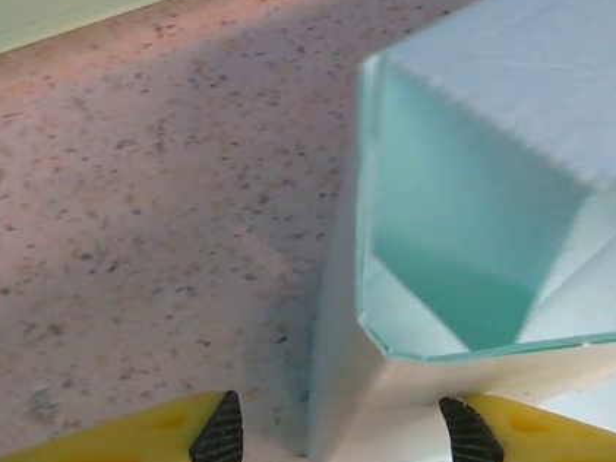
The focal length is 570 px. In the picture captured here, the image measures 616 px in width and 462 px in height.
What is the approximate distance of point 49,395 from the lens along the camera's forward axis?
0.493ft

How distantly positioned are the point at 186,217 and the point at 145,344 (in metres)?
0.04

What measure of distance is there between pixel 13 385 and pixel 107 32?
0.11 meters

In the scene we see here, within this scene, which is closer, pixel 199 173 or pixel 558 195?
pixel 558 195

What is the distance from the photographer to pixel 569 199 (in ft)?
0.26

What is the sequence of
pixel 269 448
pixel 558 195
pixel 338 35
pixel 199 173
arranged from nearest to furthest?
pixel 558 195, pixel 269 448, pixel 199 173, pixel 338 35

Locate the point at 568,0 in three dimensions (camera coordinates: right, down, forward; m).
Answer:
(0.045, -0.039, 0.093)

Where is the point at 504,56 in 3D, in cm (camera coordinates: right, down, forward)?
(3.1, -2.7, 8.6)

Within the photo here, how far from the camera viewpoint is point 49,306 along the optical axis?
158 millimetres

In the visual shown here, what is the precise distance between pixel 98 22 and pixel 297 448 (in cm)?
14.9

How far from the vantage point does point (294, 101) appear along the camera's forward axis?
194 mm

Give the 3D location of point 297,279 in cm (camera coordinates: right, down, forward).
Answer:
(-0.3, 1.5, 17.3)

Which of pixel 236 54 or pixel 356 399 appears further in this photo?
pixel 236 54

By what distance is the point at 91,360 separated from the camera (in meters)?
0.15

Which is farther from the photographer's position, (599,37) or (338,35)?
(338,35)

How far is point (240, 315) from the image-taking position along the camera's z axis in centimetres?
16.6

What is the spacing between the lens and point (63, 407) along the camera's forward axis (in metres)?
0.15

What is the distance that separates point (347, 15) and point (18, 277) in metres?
0.14

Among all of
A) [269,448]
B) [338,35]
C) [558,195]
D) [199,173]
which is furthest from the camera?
[338,35]

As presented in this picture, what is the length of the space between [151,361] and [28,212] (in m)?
0.06

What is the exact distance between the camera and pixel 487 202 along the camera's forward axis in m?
0.09

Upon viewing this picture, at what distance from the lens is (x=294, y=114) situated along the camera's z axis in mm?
193

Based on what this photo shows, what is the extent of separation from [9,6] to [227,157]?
8.0cm
